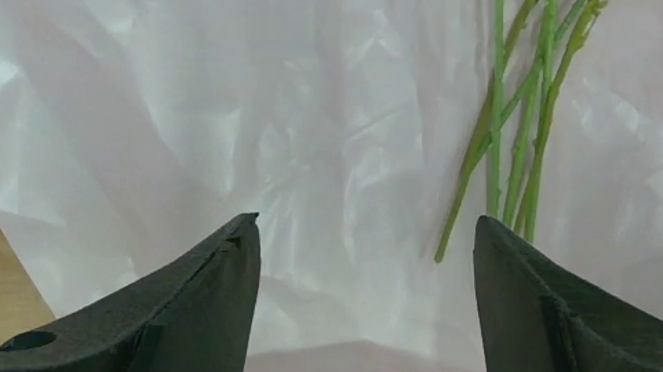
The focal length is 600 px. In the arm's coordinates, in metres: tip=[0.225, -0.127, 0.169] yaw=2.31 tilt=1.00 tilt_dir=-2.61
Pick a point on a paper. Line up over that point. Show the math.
Paper: pixel (175, 2)
Going straight down, the gripper lands at: (269, 211)
Gap right in the image: about -0.049 m
Gap up in the image: about 0.102 m
Image right, in the arm's axes = (cos(yaw), sin(yaw)) = (cos(2.31), sin(2.31)) = (-0.674, 0.739)
Image up, in the arm's axes = (-sin(yaw), cos(yaw)) = (-0.739, -0.674)
Move = gap right * image right + gap up * image up = -0.049 * (-0.674, 0.739) + 0.102 * (-0.739, -0.674) = (-0.042, -0.105) m
New position = tip + move = (0.225, -0.127) + (-0.042, -0.105) = (0.183, -0.232) m
Distance to move = sqrt((-0.042)^2 + (-0.105)^2) = 0.113 m
Already lined up (within 0.02 m)? 0.113 >= 0.02, so no
